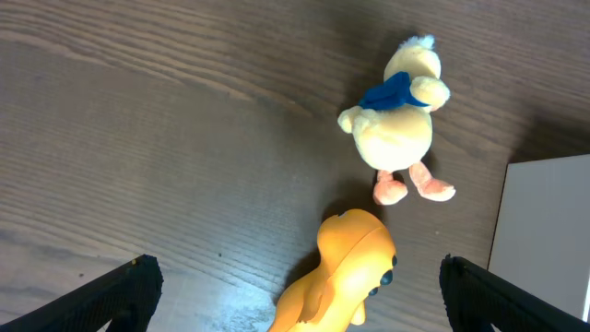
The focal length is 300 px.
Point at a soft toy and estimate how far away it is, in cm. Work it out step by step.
Pixel: (388, 124)
Edge pixels: (339, 124), (430, 118)
Span in the image = sqrt((430 - 339)^2 + (124 - 118)^2) = 91 px
Real span ≈ 8.0 cm
Depth = focal length * real span / span in the image = 300 * 8.0 / 91 = 26.4 cm
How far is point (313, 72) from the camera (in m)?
0.31
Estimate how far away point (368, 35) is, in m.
0.31
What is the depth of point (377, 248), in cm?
23.1
